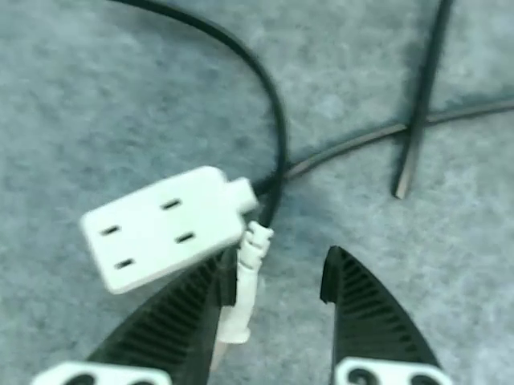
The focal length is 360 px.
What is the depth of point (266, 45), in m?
0.131
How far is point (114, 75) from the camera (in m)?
0.139
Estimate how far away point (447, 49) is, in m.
0.124
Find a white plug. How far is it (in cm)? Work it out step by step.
Pixel: (152, 233)
Edges: (93, 256), (252, 191)
Span in the image = sqrt((252 - 93)^2 + (256 - 191)^2) = 172 px
True span: about 5.6 cm
Distance from the camera = focal length * true span / span in the image = 360 * 5.6 / 172 = 11.7 cm
